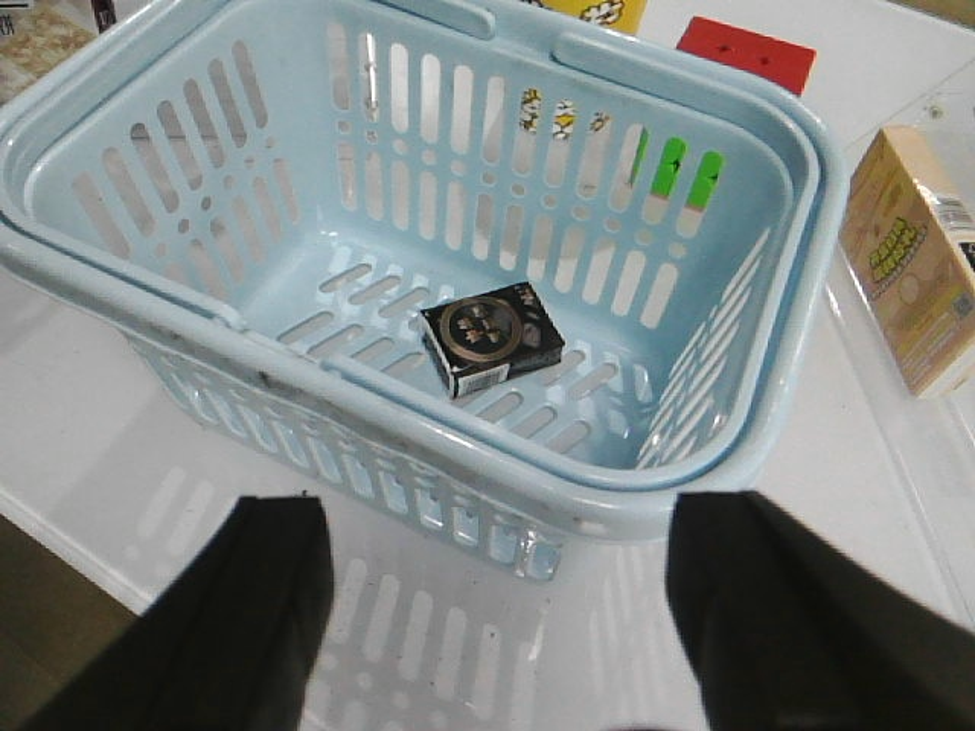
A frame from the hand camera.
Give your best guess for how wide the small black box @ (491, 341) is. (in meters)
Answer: 0.074
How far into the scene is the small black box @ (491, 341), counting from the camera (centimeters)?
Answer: 43.7
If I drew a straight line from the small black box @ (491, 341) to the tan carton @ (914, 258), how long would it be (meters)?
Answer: 0.259
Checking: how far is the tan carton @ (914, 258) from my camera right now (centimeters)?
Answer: 45.3
